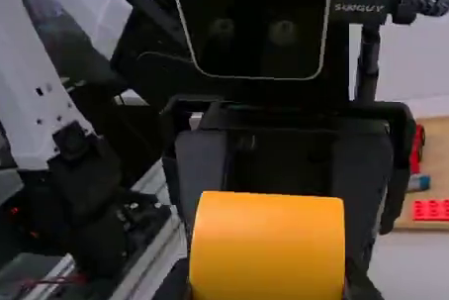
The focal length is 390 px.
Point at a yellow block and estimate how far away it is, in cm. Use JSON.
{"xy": [268, 244], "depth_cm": 8.1}
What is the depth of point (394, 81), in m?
0.759
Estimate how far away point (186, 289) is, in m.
0.075
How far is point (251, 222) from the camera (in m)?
0.083
